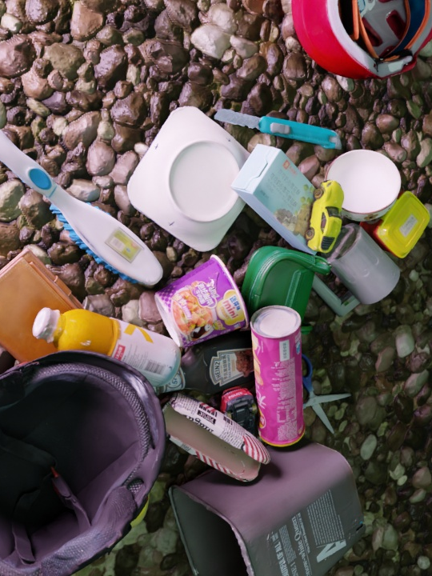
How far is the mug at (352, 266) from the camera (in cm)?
114.1
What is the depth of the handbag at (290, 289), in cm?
106.6
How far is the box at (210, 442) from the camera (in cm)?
100.6
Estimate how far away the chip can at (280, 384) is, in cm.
104.6
